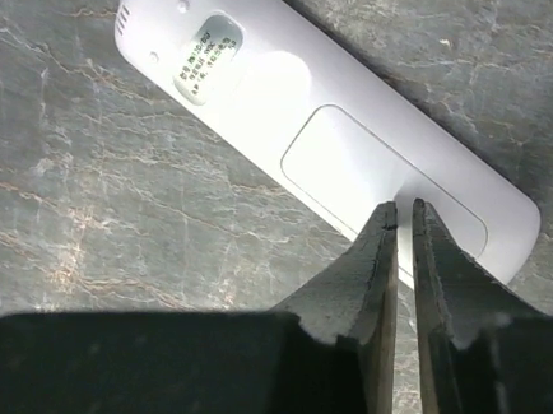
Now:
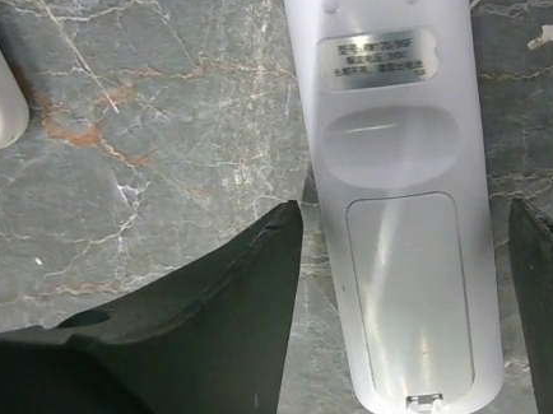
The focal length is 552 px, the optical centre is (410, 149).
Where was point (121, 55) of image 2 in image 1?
out of view
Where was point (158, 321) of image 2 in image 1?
on the gripper
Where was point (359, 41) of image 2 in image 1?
moved
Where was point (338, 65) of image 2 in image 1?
moved
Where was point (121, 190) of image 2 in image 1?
out of view
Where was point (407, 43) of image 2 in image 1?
moved
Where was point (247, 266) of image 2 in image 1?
on the gripper
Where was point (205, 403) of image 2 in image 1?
on the gripper
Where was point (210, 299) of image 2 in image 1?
on the gripper
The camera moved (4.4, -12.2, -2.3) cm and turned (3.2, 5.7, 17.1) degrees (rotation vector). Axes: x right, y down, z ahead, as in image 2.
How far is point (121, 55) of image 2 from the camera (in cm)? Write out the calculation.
In image 1: out of view, so can't triangulate
Depth by eye ≈ 15.0 cm
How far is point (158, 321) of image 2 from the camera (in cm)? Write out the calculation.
In image 1: it moves with the camera, so can't triangulate
Depth by eye ≈ 7.2 cm
